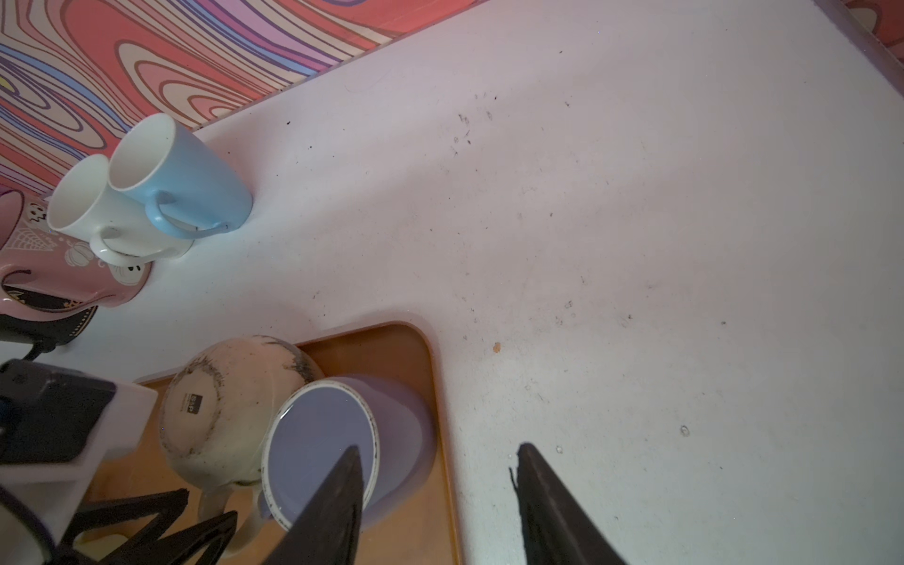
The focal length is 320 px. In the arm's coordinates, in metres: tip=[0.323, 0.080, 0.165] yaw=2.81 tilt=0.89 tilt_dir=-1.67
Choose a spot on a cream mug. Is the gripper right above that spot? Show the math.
Cream mug: at (224, 399)
Where the gripper would land: (495, 439)
Error right in the picture ≈ -0.165 m
Error up in the picture ≈ 0.022 m
Picture right, in the arm's axes = (cos(yaw), sin(yaw)) = (cos(2.81), sin(2.81)) = (-0.946, 0.326)
Picture up, in the arm's axes = (-sin(yaw), cos(yaw)) = (-0.326, -0.946)
Move = error right × picture right + error up × picture up = -0.165 × (-0.946, 0.326) + 0.022 × (-0.326, -0.946) = (0.149, -0.075) m
Target = tip + move = (0.323, 0.080) + (0.149, -0.075) = (0.472, 0.005) m
Length of the move = √(0.149² + (-0.075)²) = 0.167 m
Lined up (within 0.02 m)? 0.167 ≥ 0.02, so no
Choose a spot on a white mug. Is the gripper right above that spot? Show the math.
White mug: at (95, 214)
Where the gripper would land: (495, 439)
Error right in the picture ≈ -0.358 m
Error up in the picture ≈ 0.178 m
Picture right, in the arm's axes = (cos(yaw), sin(yaw)) = (cos(2.81), sin(2.81)) = (-0.946, 0.326)
Picture up, in the arm's axes = (-sin(yaw), cos(yaw)) = (-0.326, -0.946)
Move = error right × picture right + error up × picture up = -0.358 × (-0.946, 0.326) + 0.178 × (-0.326, -0.946) = (0.281, -0.285) m
Target = tip + move = (0.323, 0.080) + (0.281, -0.285) = (0.604, -0.205) m
Length of the move = √(0.281² + (-0.285)²) = 0.400 m
Lined up (within 0.02 m)? 0.400 ≥ 0.02, so no
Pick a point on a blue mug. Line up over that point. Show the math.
Blue mug: at (167, 171)
Where the gripper would land: (495, 439)
Error right in the picture ≈ -0.279 m
Error up in the picture ≈ 0.209 m
Picture right, in the arm's axes = (cos(yaw), sin(yaw)) = (cos(2.81), sin(2.81)) = (-0.946, 0.326)
Picture up, in the arm's axes = (-sin(yaw), cos(yaw)) = (-0.326, -0.946)
Move = error right × picture right + error up × picture up = -0.279 × (-0.946, 0.326) + 0.209 × (-0.326, -0.946) = (0.196, -0.289) m
Target = tip + move = (0.323, 0.080) + (0.196, -0.289) = (0.519, -0.209) m
Length of the move = √(0.196² + (-0.289)²) = 0.349 m
Lined up to begin with (within 0.02 m)? 0.349 ≥ 0.02, so no
